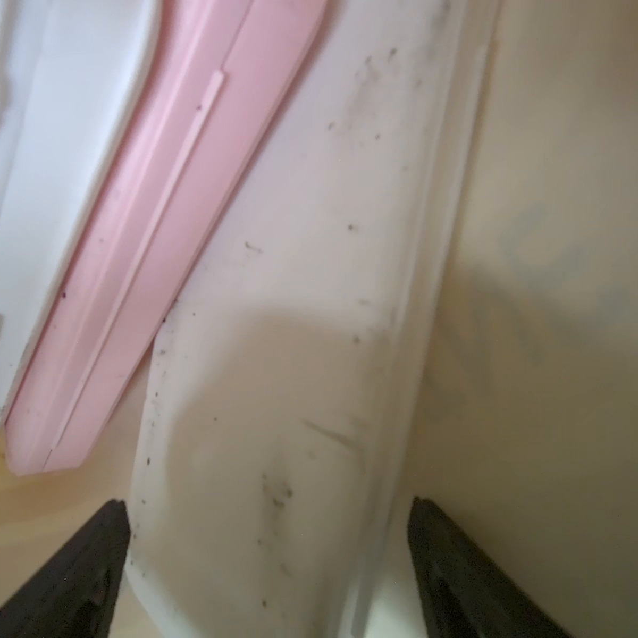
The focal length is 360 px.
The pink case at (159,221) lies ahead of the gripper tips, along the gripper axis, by 33 millimeters.
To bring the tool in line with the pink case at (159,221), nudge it left.
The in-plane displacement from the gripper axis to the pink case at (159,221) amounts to 30 millimeters to the left and 66 millimeters up.
